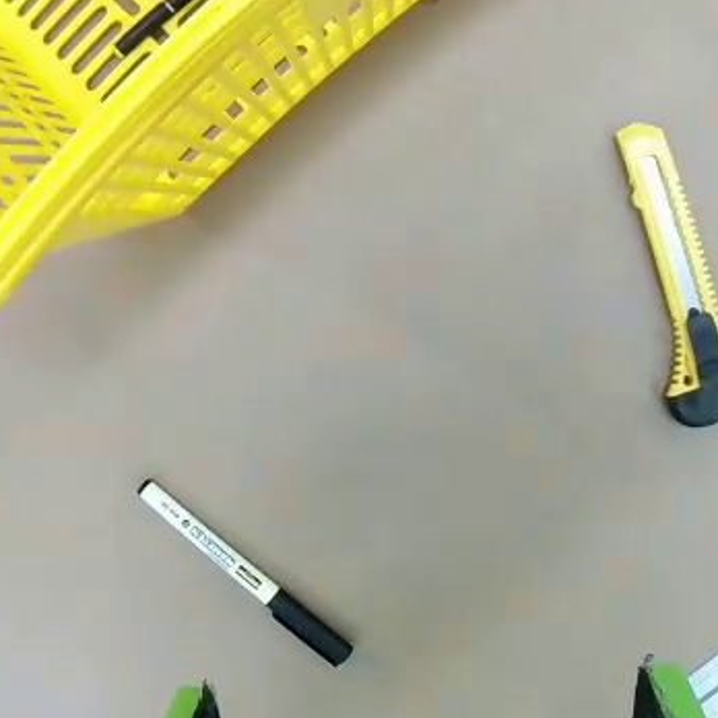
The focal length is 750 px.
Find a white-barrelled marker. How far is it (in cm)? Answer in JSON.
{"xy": [304, 624], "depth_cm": 37.2}
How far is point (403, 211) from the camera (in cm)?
33.2
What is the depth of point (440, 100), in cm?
31.9
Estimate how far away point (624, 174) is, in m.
0.32
